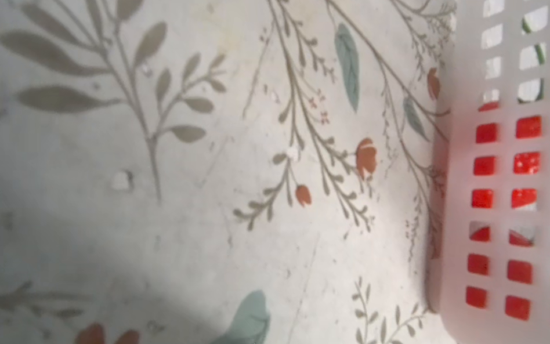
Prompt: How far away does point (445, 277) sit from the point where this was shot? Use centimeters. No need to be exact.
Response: 14 cm.

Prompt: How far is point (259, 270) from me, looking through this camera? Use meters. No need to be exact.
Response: 0.09 m.

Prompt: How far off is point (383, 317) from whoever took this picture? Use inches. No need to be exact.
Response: 5 in.

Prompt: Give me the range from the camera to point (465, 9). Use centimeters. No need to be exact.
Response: 15 cm.

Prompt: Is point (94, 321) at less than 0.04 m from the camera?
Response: No.

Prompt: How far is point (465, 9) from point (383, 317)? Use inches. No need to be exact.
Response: 4 in.

